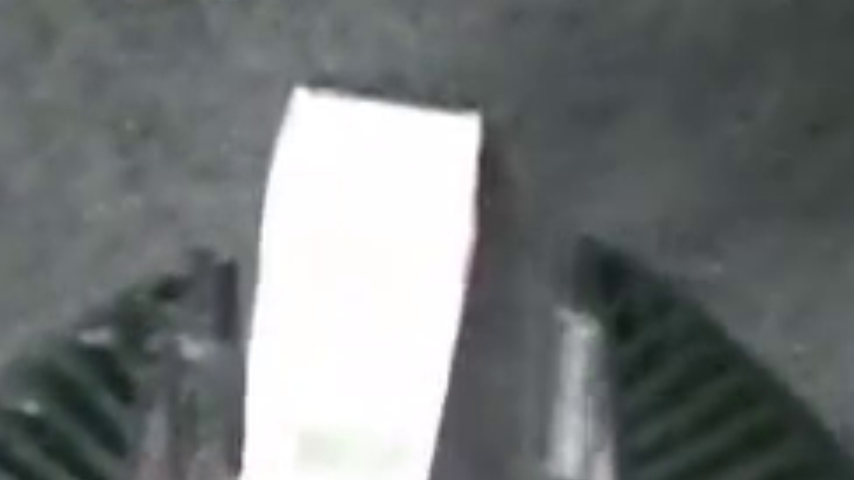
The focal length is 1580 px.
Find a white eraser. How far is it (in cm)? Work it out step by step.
Pixel: (348, 383)
Opposite edges: (246, 379), (443, 409)
Apparent span = √((443 - 246)² + (409 - 379)²) = 199 px
Real span ≈ 1.6 cm
Distance from the camera = focal length × real span / apparent span = 1580 × 1.6 / 199 = 12.7 cm
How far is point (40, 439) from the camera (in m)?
0.108
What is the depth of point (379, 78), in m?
0.128
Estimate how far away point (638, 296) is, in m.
0.124
